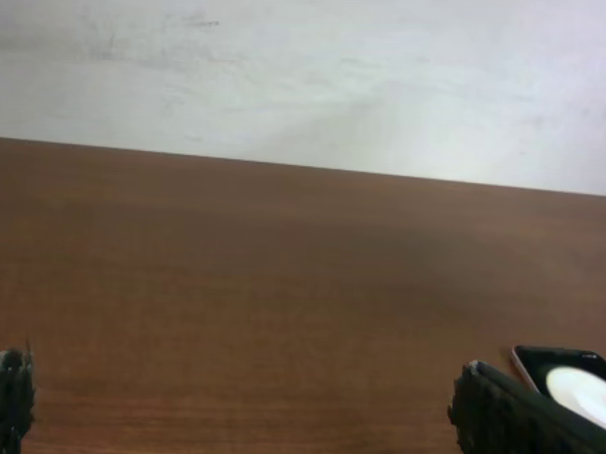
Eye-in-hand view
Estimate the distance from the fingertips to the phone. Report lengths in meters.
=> About 0.347 m.
